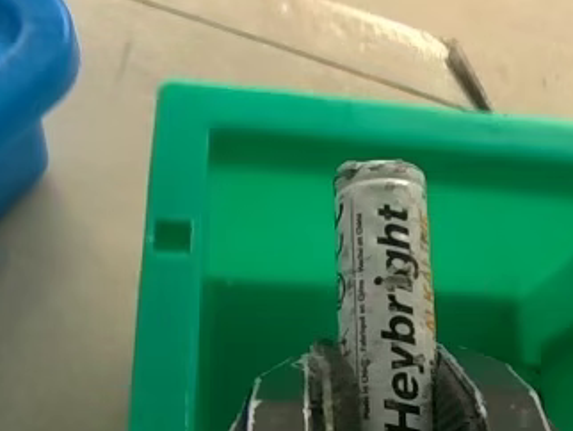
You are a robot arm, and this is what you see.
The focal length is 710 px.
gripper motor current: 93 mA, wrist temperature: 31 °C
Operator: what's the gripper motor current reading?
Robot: The gripper motor current is 93 mA.
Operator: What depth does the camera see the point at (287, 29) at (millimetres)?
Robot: Approximately 266 millimeters
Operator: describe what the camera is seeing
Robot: A gripper is holding a worn Heybright battery over a green bin, with part of a blue plastic object off to the left.
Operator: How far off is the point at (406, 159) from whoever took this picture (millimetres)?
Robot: Approximately 139 millimeters
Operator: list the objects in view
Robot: battery, green bin, blue plastic object, gripper fingers
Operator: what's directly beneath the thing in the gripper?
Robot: The green bin is under it.
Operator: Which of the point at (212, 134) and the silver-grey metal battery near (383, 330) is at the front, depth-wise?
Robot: The silver-grey metal battery near (383, 330)
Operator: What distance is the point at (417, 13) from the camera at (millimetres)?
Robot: Approximately 281 millimeters
